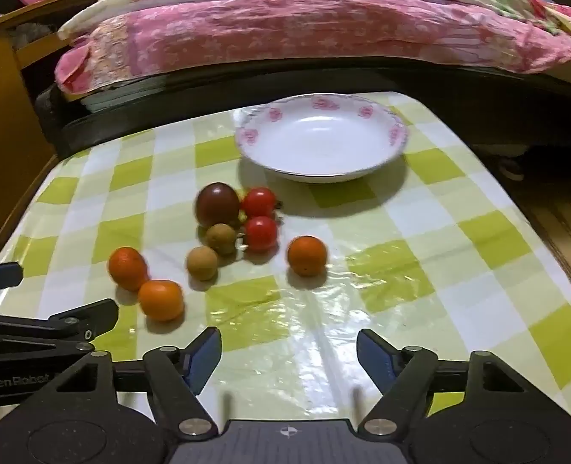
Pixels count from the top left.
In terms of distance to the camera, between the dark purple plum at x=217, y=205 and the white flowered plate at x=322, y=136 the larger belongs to the white flowered plate.
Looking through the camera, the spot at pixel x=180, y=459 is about 0.04 m away.
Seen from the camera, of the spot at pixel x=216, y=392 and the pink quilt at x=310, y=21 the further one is the pink quilt at x=310, y=21.
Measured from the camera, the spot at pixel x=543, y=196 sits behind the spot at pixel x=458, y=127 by 0.18 m.
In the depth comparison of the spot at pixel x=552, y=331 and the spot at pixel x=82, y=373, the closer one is the spot at pixel x=82, y=373.
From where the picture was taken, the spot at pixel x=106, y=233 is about 0.28 m away.
